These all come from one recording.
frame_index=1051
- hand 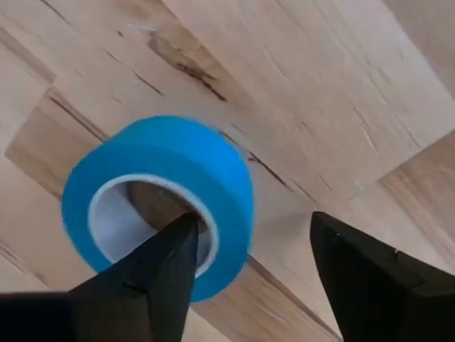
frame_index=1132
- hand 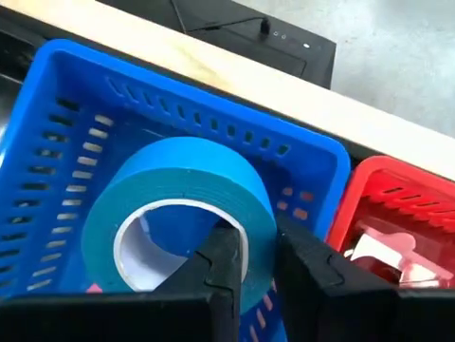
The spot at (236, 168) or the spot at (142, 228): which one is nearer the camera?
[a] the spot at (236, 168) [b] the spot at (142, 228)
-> a
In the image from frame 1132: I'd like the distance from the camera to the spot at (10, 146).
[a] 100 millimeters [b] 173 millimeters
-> a
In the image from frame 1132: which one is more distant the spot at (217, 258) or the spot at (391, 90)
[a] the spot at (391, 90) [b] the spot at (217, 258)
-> a
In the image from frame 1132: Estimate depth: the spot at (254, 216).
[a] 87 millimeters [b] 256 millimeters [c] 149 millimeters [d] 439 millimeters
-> a
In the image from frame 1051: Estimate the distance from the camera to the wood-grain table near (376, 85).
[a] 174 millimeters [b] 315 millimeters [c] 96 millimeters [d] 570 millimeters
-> c
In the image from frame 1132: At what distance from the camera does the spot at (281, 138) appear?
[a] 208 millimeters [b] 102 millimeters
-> b
